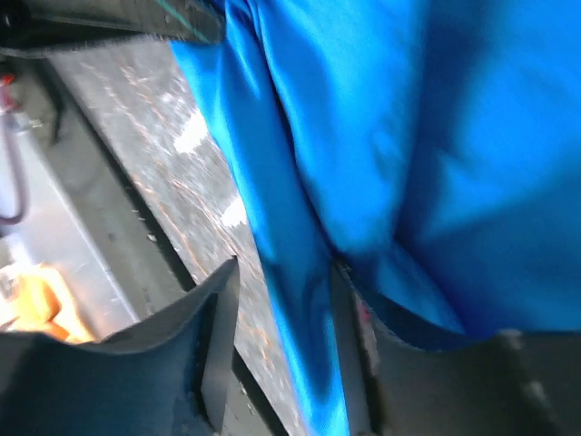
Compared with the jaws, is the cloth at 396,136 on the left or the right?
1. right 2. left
1
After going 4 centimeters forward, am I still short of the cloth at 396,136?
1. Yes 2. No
2
